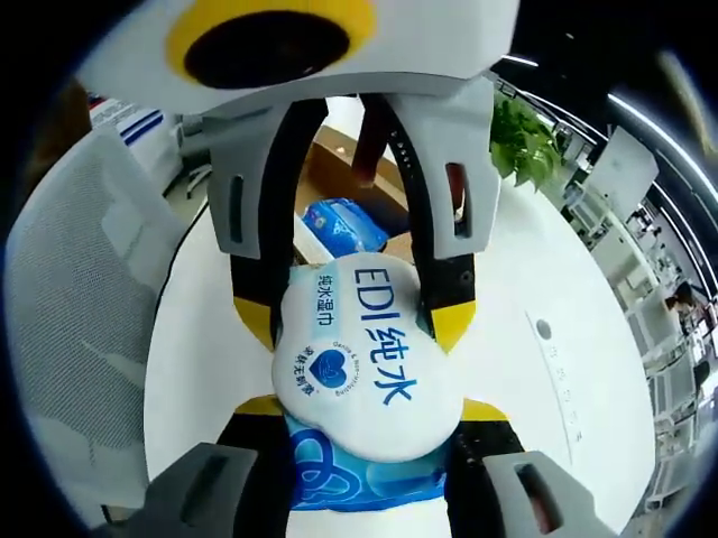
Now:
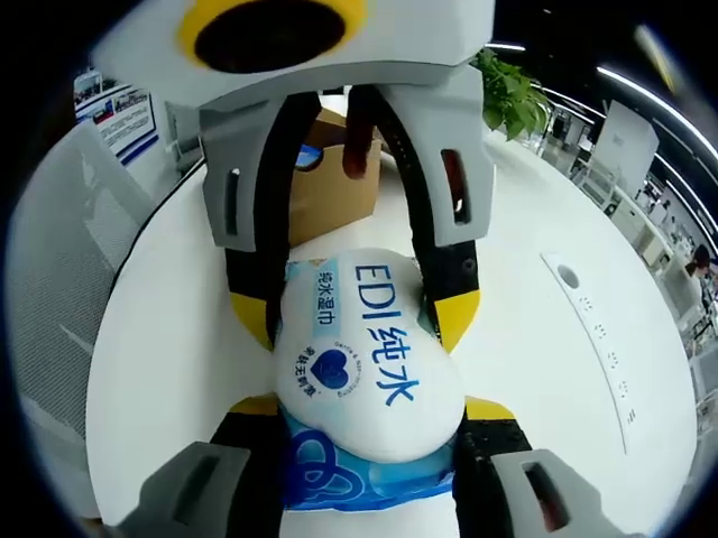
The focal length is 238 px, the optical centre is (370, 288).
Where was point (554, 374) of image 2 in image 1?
[520, 405]
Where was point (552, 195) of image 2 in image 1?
[545, 241]
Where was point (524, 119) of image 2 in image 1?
[535, 172]
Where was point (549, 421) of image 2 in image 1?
hidden
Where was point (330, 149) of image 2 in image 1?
[391, 241]
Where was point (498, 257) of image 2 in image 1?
[493, 316]
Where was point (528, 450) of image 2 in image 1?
on the gripper
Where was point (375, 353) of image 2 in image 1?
moved
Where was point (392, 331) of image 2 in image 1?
moved
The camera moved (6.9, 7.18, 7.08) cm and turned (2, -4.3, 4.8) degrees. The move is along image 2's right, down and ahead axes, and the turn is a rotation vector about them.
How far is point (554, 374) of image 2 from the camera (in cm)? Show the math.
Same point in image 1: (520, 405)
Lens distortion: too large to triangulate
Depth by eye ≈ 15.4 cm
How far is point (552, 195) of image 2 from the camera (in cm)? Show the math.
Same point in image 1: (545, 241)
Lens distortion: too large to triangulate
Depth by eye ≈ 42.0 cm
